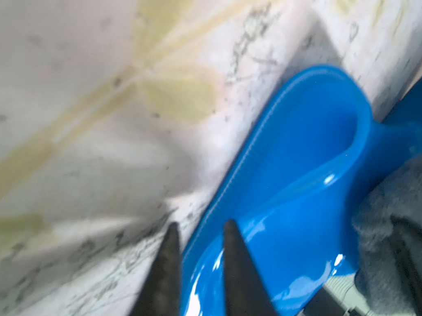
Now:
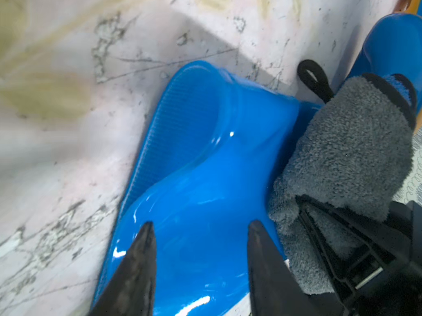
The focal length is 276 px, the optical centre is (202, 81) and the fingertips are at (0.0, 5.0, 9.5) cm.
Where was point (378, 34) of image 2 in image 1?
out of view
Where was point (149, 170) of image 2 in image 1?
[240, 181]
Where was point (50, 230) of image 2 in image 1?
[142, 237]
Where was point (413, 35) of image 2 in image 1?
out of view
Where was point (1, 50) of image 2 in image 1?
[159, 35]
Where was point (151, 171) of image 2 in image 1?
[241, 182]
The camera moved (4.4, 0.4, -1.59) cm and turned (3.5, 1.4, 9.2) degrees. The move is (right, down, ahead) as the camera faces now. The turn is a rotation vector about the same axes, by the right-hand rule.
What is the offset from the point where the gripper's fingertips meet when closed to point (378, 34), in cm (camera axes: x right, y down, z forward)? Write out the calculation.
In image 1: out of view, so can't triangulate
Depth ~ 25.3 cm
Right of the camera ~ 16.2 cm
Down from the camera ~ -4.1 cm
Offset = (right, down, depth) - fingertips = (16.2, -4.1, 25.3) - (0.0, 5.0, 9.5) = (16.2, -9.1, 15.8) cm
Between the fingers? no
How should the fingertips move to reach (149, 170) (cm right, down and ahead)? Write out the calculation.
In image 1: (240, 181)
Lens distortion: small
With the camera's turn undone = (240, 181) rotated by (-3.5, -1.4, -9.2) degrees = (251, 193)
Parallax in x = 251 - 149 = 102 px
Pixels from centre = 251 - 202 = 49 px
Depth = (focal length * move right - pixels from centre * move ahead) / parallax = (276 * 4.4 - 49 * (-1.59)) / 102 = (1214.4 - (-77.91)) / 102 = 1292.31 / 102 = 12.7 cm
Right of the camera ~ -2.4 cm
Down from the camera ~ 3.8 cm
Offset = (right, down, depth) - fingertips = (-2.4, 3.8, 12.7) - (0.0, 5.0, 9.5) = (-2.4, -1.2, 3.2) cm
Between the fingers? no
